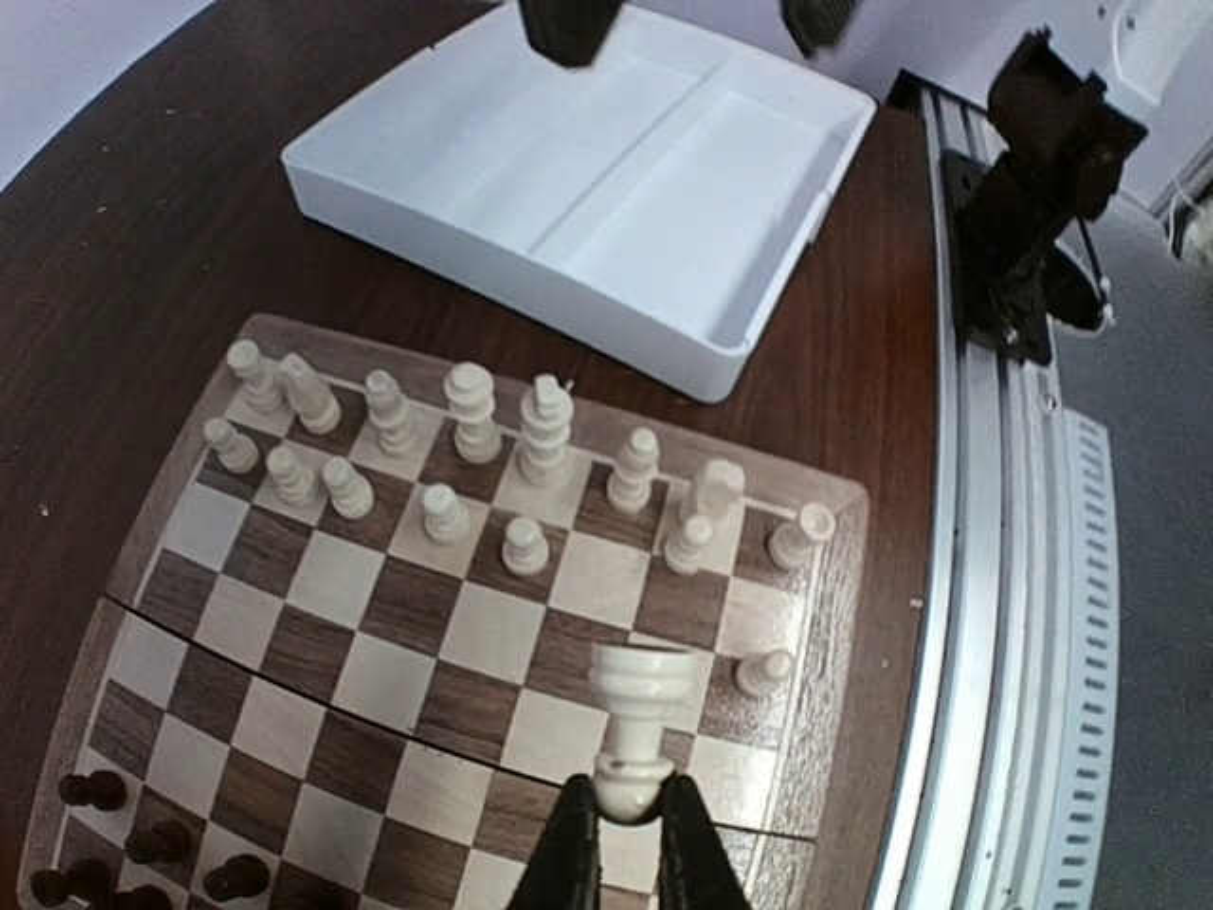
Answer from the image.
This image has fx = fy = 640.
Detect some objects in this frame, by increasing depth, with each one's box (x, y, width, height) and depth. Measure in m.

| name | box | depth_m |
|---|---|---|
| dark brown chess piece | [203, 853, 68, 49] | 0.152 |
| dark brown chess piece | [125, 821, 66, 43] | 0.153 |
| wooden chessboard | [25, 317, 843, 593] | 0.196 |
| white plastic tray | [282, 6, 592, 396] | 0.339 |

